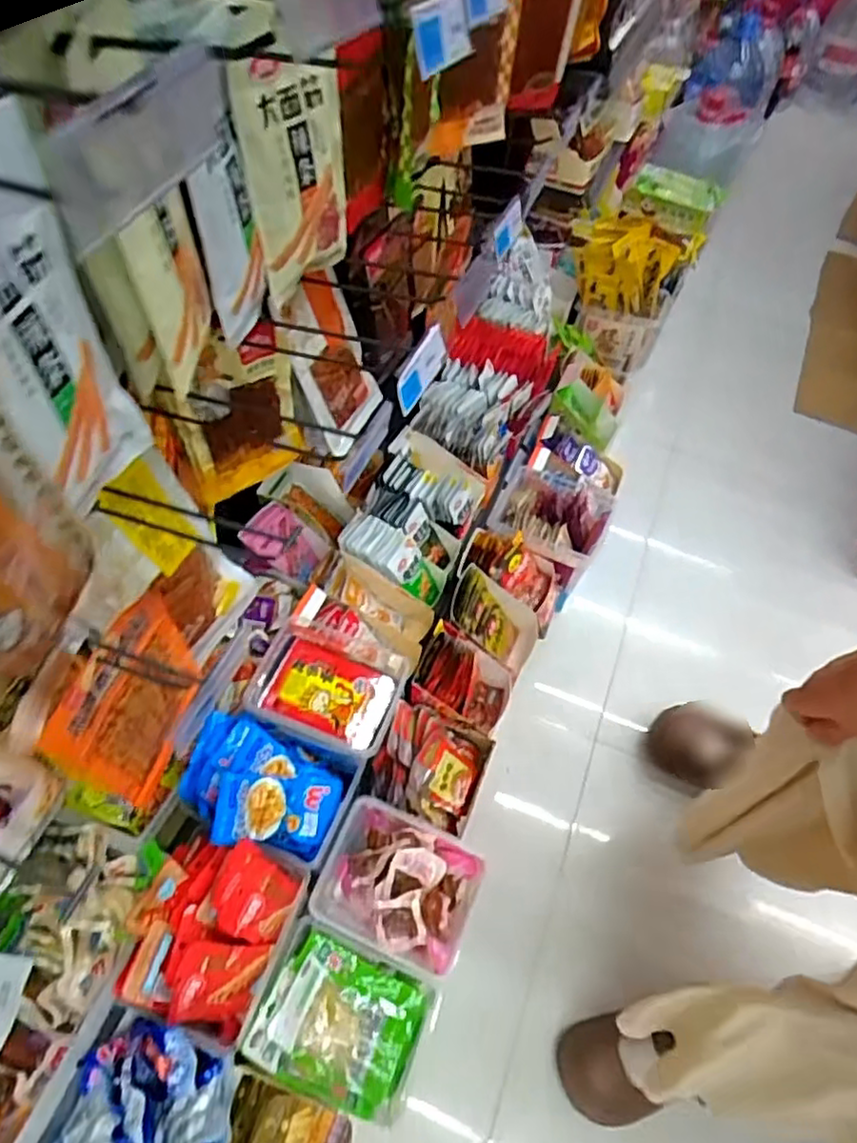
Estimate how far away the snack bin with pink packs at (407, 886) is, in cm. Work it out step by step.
Endpoints: (329, 852), (467, 920)
Physical size ≈ 20.5 cm
Size in pixels = √((467 − 329)² + (920 − 852)²) = 154 px
Focal length ≈ 660 px
Depth = focal length × physical size / size in pixels = 660 × 20.5 / 154 = 87.9 cm
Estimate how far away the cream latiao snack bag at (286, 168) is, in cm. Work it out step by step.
Endpoints: (259, 59), (283, 305)
Physical size ≈ 24.1 cm
Size in pixels = √((283 − 259)² + (305 − 59)²) = 247 px
Depth = focal length × physical size / size in pixels = 660 × 24.1 / 247 = 64.4 cm
